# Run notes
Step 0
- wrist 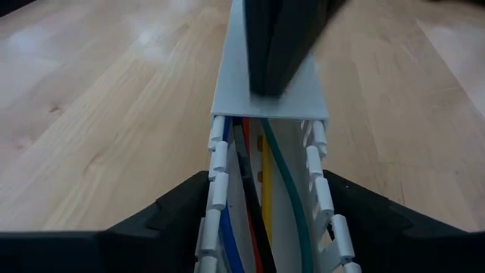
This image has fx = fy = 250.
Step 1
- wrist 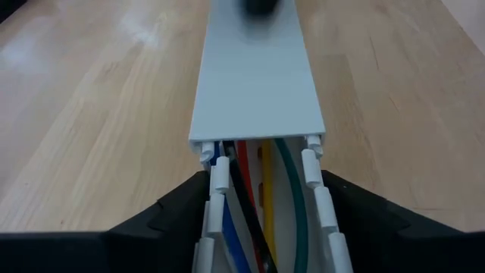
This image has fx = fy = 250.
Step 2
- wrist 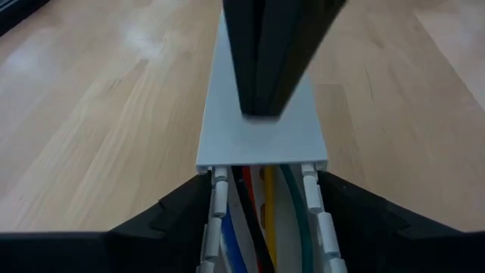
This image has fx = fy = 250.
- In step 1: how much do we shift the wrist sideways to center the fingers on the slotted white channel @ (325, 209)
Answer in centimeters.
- 1.7 centimetres to the right
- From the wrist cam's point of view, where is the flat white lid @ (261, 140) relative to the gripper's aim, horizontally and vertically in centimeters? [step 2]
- 0.3 centimetres to the left / 2.1 centimetres up
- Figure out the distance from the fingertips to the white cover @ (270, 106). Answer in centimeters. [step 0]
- 3.4 centimetres
